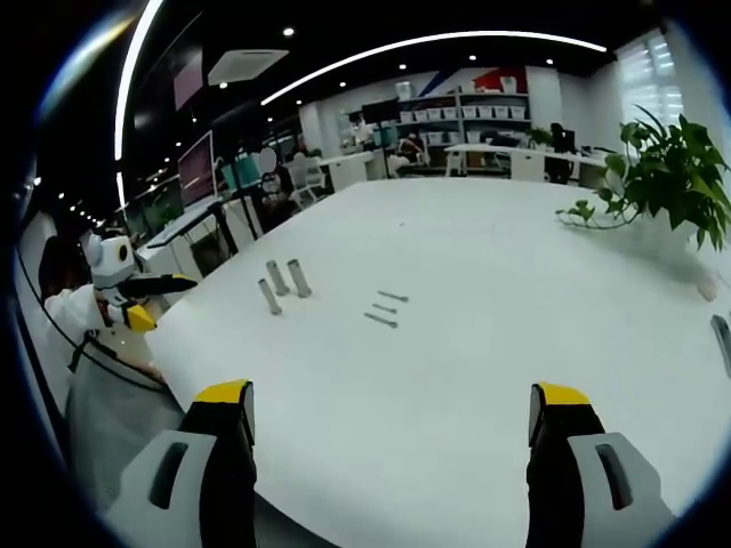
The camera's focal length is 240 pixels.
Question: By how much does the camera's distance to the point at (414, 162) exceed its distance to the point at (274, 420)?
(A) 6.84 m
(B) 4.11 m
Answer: B

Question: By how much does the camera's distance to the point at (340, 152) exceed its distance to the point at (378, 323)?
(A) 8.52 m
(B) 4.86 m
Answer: B

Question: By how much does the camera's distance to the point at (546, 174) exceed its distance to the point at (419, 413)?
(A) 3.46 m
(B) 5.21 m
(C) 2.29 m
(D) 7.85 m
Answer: C

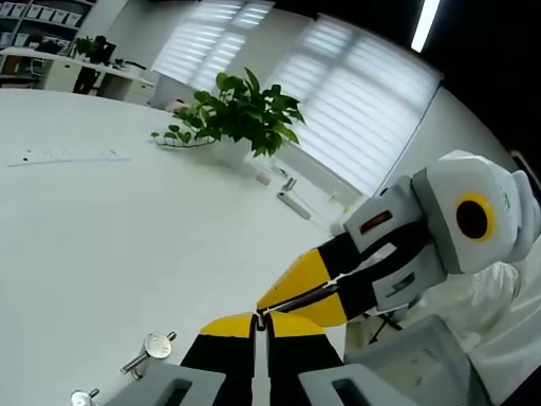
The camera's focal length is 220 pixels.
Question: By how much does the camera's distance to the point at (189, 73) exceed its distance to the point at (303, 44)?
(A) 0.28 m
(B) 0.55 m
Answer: B

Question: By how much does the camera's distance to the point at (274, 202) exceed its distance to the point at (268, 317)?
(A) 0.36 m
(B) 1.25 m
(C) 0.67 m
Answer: C

